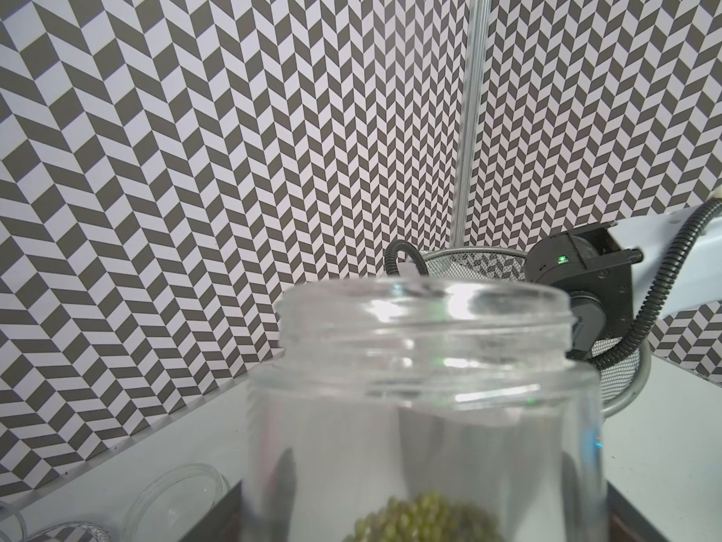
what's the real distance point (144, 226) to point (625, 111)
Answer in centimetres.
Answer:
77.2 centimetres.
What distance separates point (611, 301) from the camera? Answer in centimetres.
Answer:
17.3 centimetres.
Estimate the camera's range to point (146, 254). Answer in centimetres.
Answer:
42.0 centimetres.
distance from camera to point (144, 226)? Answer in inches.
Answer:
16.2 inches.
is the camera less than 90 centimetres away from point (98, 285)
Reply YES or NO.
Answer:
YES.
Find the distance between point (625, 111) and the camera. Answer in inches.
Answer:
19.6 inches.
